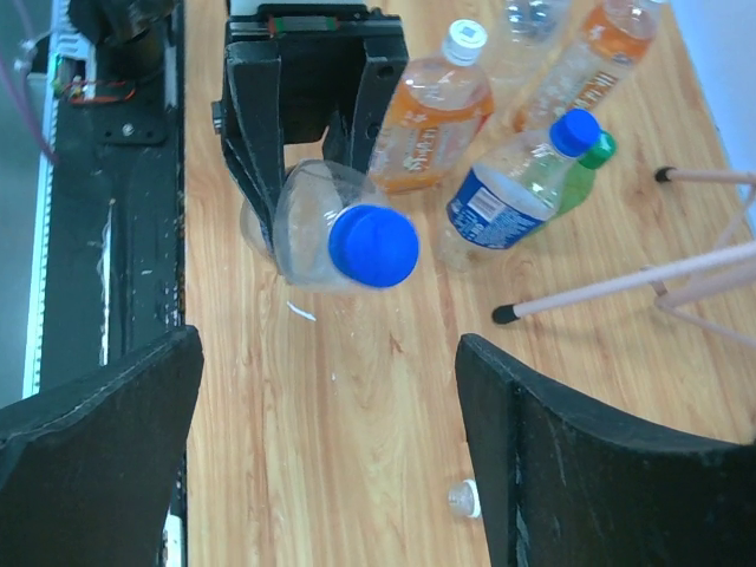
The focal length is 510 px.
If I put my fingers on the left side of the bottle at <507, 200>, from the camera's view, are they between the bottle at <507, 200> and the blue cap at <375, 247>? yes
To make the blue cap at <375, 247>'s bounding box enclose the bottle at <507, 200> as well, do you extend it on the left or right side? right
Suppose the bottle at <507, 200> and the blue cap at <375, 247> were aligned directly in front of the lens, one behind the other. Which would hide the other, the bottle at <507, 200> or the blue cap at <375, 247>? the blue cap
